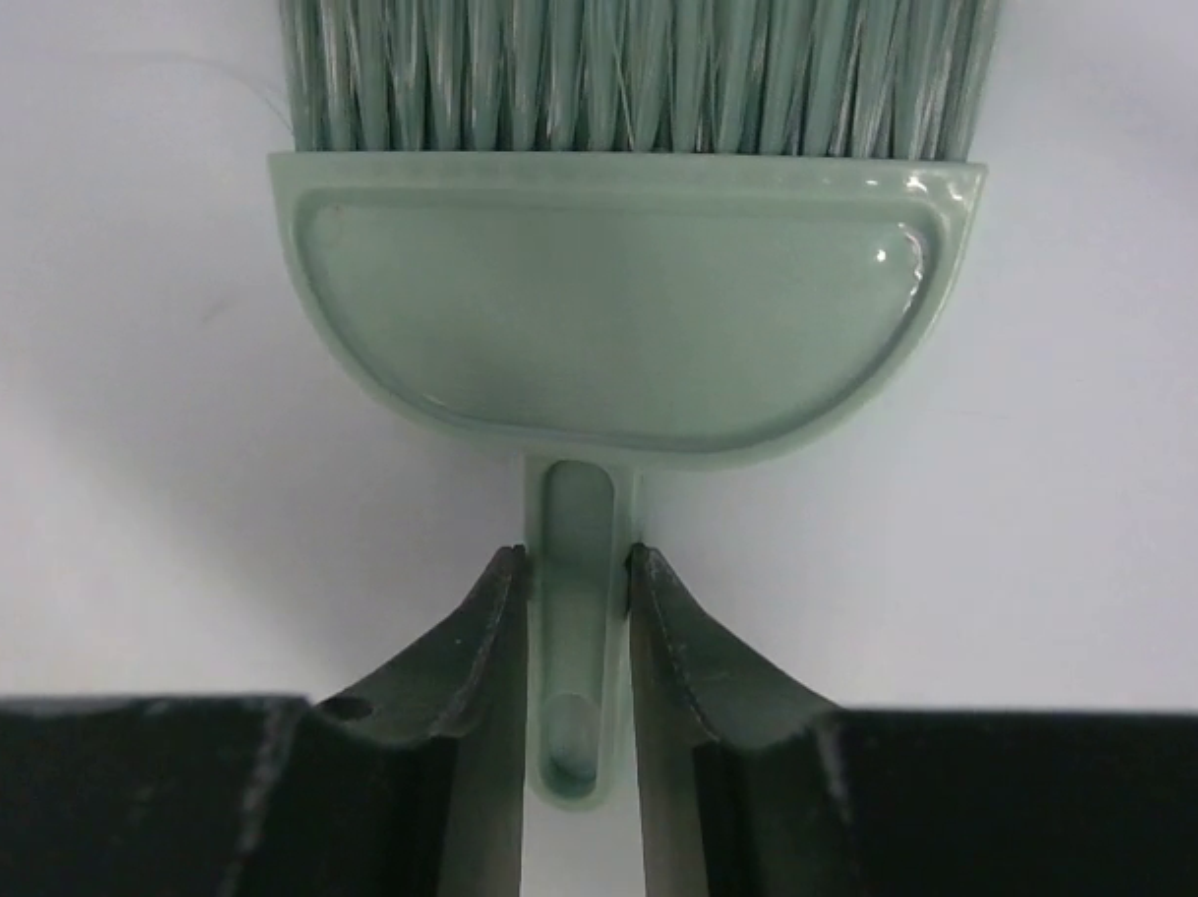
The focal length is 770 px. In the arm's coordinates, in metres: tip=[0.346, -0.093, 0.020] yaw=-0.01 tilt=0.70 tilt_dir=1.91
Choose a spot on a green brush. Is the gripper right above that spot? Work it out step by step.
Green brush: pixel (630, 315)
Going straight down, the gripper lands at: (572, 552)
Gap right in the image ≈ 0.016 m
Gap up in the image ≈ 0.046 m
Image right, in the arm's axes = (cos(yaw), sin(yaw)) = (cos(-0.01), sin(-0.01)) = (1.000, -0.010)
Image up, in the arm's axes = (-sin(yaw), cos(yaw)) = (0.010, 1.000)
Move = gap right * image right + gap up * image up = 0.016 * (1.000, -0.010) + 0.046 * (0.010, 1.000) = (0.016, 0.046) m
Target = tip + move = (0.346, -0.093) + (0.016, 0.046) = (0.362, -0.047) m
Distance to move = sqrt(0.016^2 + 0.046^2) = 0.049 m
Lined up (within 0.02 m)? 0.049 >= 0.02, so no
